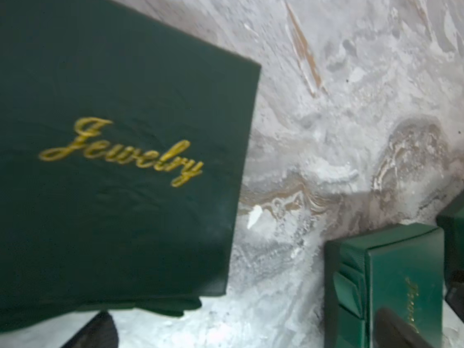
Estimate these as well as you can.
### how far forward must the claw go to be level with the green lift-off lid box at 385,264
The along-axis distance from the fingertips to the green lift-off lid box at 385,264 works out to 53 mm.

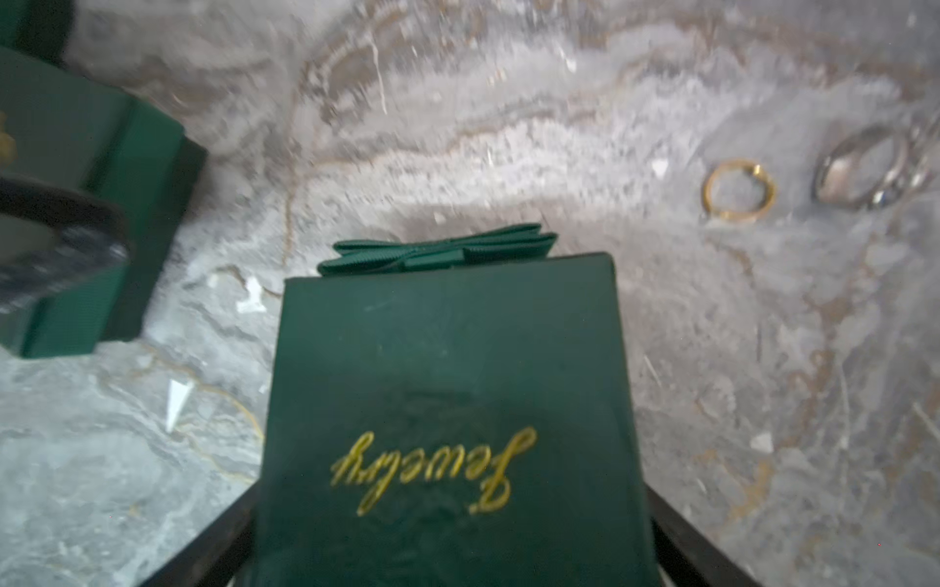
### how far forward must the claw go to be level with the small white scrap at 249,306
The along-axis distance from the fingertips to the small white scrap at 249,306 works out to 51 mm.

